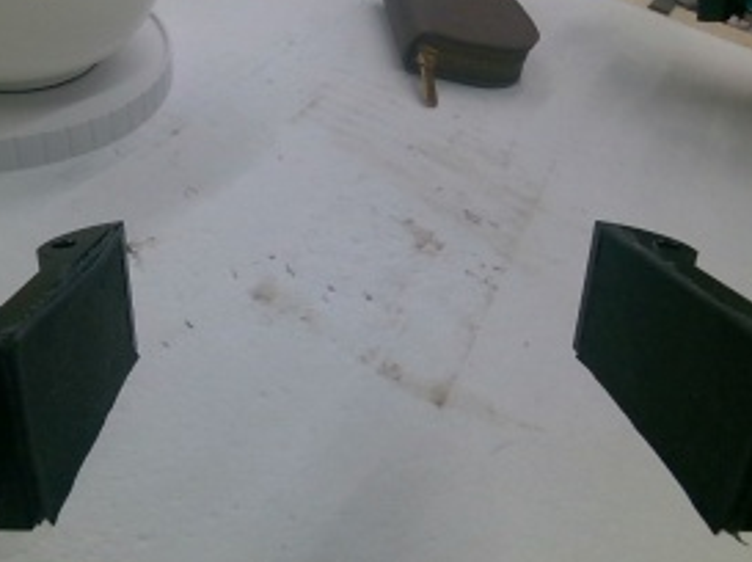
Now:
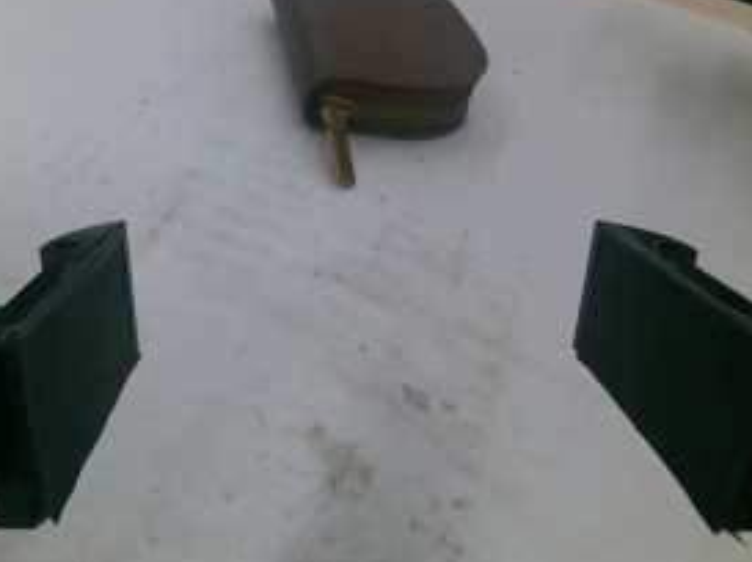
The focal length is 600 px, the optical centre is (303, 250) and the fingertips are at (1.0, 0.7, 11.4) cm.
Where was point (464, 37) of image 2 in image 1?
[522, 19]
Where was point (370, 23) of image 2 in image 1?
[454, 3]
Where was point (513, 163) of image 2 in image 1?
[552, 110]
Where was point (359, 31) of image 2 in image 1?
[446, 7]
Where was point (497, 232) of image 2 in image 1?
[536, 146]
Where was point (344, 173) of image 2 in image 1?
[430, 97]
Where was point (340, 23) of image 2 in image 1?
[433, 1]
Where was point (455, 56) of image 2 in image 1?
[515, 30]
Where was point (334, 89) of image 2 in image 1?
[428, 41]
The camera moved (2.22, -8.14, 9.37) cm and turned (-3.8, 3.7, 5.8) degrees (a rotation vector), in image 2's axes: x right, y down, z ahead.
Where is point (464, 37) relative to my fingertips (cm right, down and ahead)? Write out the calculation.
In image 1: (522, 19)
Lens distortion: small
Corrected for the turn = (522, 19) rotated by (3.8, -3.7, -5.8) degrees = (458, -42)
Disparity in y = -42 - 37 = -79 px
Pixels from centre = -42 - 250 = -292 px
Depth = (focal length * move down - pixels from centre * move ahead) / disparity = (600 * (-8.14) - (-292) * 9.37) / (-79) = (-4884 - (-2736.04)) / (-79) = -2147.96 / (-79) = 27.2 cm
Right of the camera = (x - centre x) * depth / focal length = (464 - 303) * 27.2 / 600 = 7.3 cm
Down from the camera = (y - centre y) * depth / focal length = (37 - 250) * 27.2 / 600 = -9.7 cm
Offset = (right, down, depth) - fingertips = (7.3, -9.7, 27.2) - (1.0, 0.7, 11.4) = (6.3, -10.4, 15.8) cm
If I closed now, would that point be between the fingertips? no
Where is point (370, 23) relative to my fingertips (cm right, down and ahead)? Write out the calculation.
In image 1: (454, 3)
Lens distortion: small
Corrected for the turn = (454, 3) rotated by (3.8, -3.7, -5.8) degrees = (389, -54)
Disparity in y = -54 - 23 = -77 px
Pixels from centre = -54 - 250 = -304 px
Depth = (focal length * move down - pixels from centre * move ahead) / disparity = (600 * (-8.14) - (-304) * 9.37) / (-77) = (-4884 - (-2848.48)) / (-77) = -2035.52 / (-77) = 26.4 cm
Right of the camera = (x - centre x) * depth / focal length = (370 - 303) * 26.4 / 600 = 2.9 cm
Down from the camera = (y - centre y) * depth / focal length = (23 - 250) * 26.4 / 600 = -10.0 cm
Offset = (right, down, depth) - fingertips = (2.9, -10.0, 26.4) - (1.0, 0.7, 11.4) = (1.9, -10.7, 15.0) cm
If I closed now, would that point be between the fingertips? no
